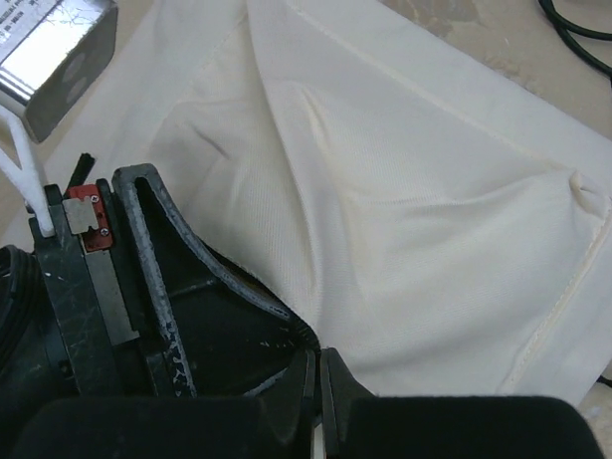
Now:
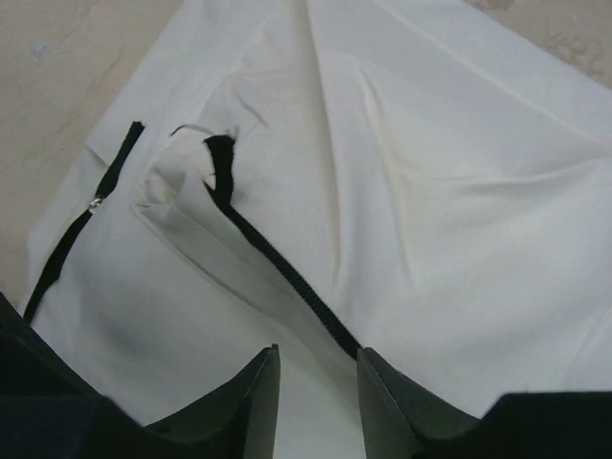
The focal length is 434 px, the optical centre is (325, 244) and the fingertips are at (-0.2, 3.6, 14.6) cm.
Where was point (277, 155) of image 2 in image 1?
[240, 185]
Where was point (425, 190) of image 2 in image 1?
[373, 214]
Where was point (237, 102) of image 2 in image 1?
[191, 131]
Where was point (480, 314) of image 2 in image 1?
[434, 323]
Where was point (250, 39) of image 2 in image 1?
[200, 67]
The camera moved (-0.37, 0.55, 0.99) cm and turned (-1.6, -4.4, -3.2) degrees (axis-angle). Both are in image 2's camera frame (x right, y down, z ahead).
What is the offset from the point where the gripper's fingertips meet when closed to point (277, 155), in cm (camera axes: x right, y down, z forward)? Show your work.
In image 1: (240, 185)
Lens distortion: small
With the camera's turn undone = (240, 185) rotated by (1.6, 4.4, 3.2) degrees = (278, 170)
Disparity in y = 170 - 155 = 15 px
Pixels from centre = 170 - 244 = -74 px
Depth = (focal length · move down - pixels from centre · move ahead) / disparity = (434 · 0.55 - (-74) · 0.99) / 15 = (238.7 - (-73.26)) / 15 = 311.96 / 15 = 20.8 cm
Right of the camera = (x - centre x) · depth / focal length = (277 - 325) · 20.8 / 434 = -2.3 cm
Down from the camera = (y - centre y) · depth / focal length = (155 - 244) · 20.8 / 434 = -4.3 cm
Offset = (right, down, depth) - fingertips = (-2.3, -4.3, 20.8) - (-0.2, 3.6, 14.6) = (-2.1, -7.9, 6.2) cm
Between the fingers? no
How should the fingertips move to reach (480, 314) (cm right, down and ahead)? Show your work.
In image 1: (434, 323)
Lens distortion: small
With the camera's turn undone = (434, 323) rotated by (1.6, 4.4, 3.2) degrees = (465, 319)
Disparity in x = 465 - 480 = -15 px
Pixels from centre = 465 - 325 = 140 px
Depth = (focal length · move right - pixels from centre · move ahead) / disparity = (434 · (-0.37) - 140 · 0.99) / (-15) = (-160.58 - 138.6) / (-15) = -299.18 / (-15) = 19.9 cm
Right of the camera = (x - centre x) · depth / focal length = (480 - 325) · 19.9 / 434 = 7.1 cm
Down from the camera = (y - centre y) · depth / focal length = (314 - 244) · 19.9 / 434 = 3.2 cm
Offset = (right, down, depth) - fingertips = (7.1, 3.2, 19.9) - (-0.2, 3.6, 14.6) = (7.3, -0.4, 5.3) cm
Between the fingers? no
